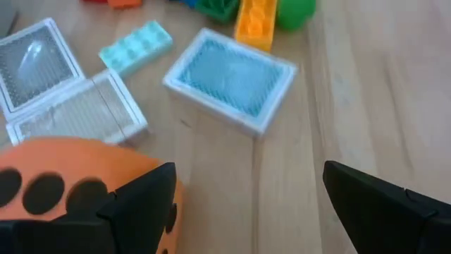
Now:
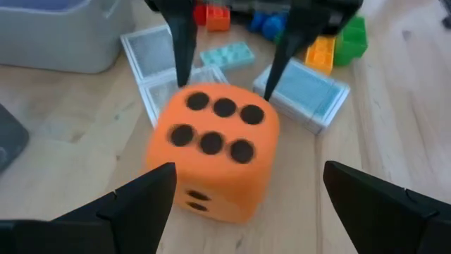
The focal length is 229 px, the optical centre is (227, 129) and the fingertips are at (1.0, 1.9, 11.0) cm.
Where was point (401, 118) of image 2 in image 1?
[371, 94]
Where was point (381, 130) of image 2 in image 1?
[343, 116]
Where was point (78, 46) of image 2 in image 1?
out of view
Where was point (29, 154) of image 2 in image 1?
out of view
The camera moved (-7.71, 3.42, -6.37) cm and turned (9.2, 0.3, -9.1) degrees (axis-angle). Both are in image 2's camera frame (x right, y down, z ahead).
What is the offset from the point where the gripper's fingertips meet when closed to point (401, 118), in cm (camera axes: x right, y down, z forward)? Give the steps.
In image 1: (371, 94)
Lens distortion: small
Without the rotation = (371, 94) rotated by (-9.2, -0.3, 9.1) degrees = (370, 154)
Parallax in y = 154 − 118 = 36 px
Pixels from centre = 154 − 129 = 25 px
Depth = (focal length × move down − pixels from centre × move ahead) / parallax = (229 × 3.42 − 25 × (-6.37)) / 36 = (783.18 − (-159.25)) / 36 = 942.43 / 36 = 26.2 cm
Right of the camera ≈ 20.2 cm
Down from the camera ≈ -1.3 cm
From the fingertips = (right, down, depth) − fingertips = (20.2, -1.3, 26.2) − (1.0, 1.9, 11.0) = (19.2, -3.2, 15.2) cm
Would closing now pinch that exact spot? no
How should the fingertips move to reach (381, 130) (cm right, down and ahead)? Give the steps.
In image 1: (343, 116)
Lens distortion: small
Without the rotation = (343, 116) rotated by (-9.2, -0.3, 9.1) degrees = (340, 171)
Parallax in x = 340 − 381 = -41 px
Pixels from centre = 340 − 227 = 113 px
Depth = (focal length × move right − pixels from centre × move ahead) / parallax = (229 × (-7.71) − 113 × (-6.37)) / (-41) = (-1765.59 − (-719.81)) / (-41) = -1045.78 / (-41) = 25.5 cm
Right of the camera ≈ 17.4 cm
Down from the camera ≈ 0.1 cm
From the fingertips = (right, down, depth) − fingertips = (17.4, 0.1, 25.5) − (1.0, 1.9, 11.0) = (16.4, -1.8, 14.5) cm
Would closing now pinch that exact spot? no
